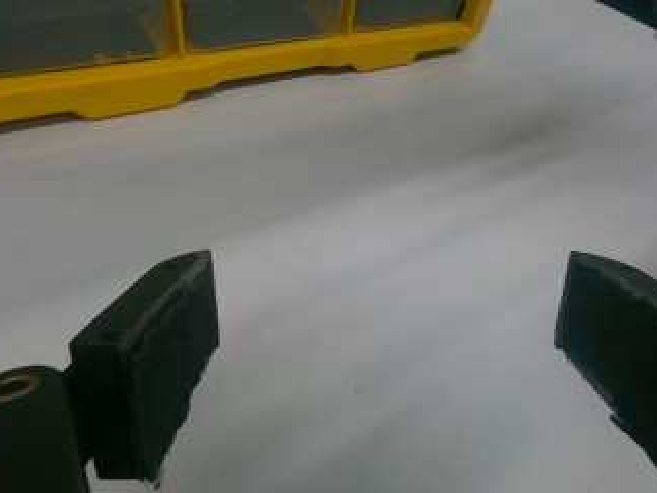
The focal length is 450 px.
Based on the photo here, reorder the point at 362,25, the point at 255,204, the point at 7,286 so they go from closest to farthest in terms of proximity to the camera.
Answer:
the point at 7,286 → the point at 255,204 → the point at 362,25

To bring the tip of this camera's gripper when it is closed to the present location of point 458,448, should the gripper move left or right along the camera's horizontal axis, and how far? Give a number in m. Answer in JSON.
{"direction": "right", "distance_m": 0.037}

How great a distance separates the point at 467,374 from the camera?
0.637ft

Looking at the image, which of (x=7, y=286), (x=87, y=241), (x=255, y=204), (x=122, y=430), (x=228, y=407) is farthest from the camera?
(x=255, y=204)

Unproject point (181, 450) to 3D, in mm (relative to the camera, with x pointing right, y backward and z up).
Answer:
(-52, -161, -73)

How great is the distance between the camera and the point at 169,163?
0.846 feet

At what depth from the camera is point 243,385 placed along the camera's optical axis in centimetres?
18.0

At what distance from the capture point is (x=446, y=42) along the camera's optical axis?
36.8 centimetres

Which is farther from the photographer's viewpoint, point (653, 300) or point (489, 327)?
point (489, 327)

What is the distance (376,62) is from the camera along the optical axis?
0.35 m

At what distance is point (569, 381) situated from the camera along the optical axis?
0.650ft

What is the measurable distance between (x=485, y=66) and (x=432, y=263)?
0.25 metres

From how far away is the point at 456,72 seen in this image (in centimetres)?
37.9

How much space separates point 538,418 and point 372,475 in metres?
0.08

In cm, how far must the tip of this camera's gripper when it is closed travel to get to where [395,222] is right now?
14.1

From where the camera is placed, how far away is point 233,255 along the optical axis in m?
0.22

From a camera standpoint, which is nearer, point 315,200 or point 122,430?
point 122,430

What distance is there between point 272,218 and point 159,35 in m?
0.13

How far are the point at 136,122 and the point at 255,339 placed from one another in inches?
6.62

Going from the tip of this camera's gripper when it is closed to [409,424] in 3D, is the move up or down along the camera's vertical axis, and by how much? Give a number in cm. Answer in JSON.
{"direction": "down", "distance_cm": 6.4}

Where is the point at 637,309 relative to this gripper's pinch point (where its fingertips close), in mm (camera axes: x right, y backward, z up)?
(41, 36, -4)

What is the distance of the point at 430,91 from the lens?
0.35 m

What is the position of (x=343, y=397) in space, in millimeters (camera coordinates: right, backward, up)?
(7, -181, -61)

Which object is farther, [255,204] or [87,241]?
[255,204]

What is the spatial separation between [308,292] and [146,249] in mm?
80

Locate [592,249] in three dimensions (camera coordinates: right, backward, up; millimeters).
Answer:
(158, -258, -2)

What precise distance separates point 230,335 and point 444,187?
160mm
